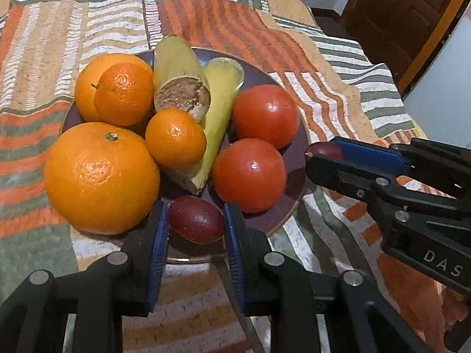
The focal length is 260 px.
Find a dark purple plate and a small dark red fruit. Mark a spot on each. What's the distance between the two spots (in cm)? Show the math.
Dark purple plate: pixel (254, 76), depth: about 23.3 cm
Small dark red fruit: pixel (197, 221), depth: about 11.5 cm
Difference in the image plane: about 10.9 cm
Depth difference = 23.3 - 11.5 = 11.8 cm
Straight-line distance = sqrt(difference in the image plane^2 + depth difference^2) = sqrt(10.9^2 + 11.8^2) = 16.1 cm
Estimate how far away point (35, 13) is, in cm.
26.7
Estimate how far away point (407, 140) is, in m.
0.251
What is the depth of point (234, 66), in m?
0.209
